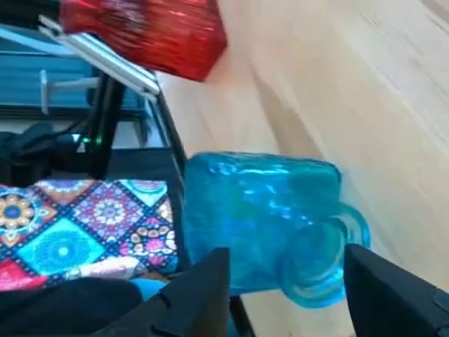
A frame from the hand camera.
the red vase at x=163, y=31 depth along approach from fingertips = 19.5 centimetres
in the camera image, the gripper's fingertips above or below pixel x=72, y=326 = above
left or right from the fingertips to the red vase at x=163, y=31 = left
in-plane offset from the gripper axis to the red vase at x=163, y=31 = 7.8 centimetres left and 7.8 centimetres up
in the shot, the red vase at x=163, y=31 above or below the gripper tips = above
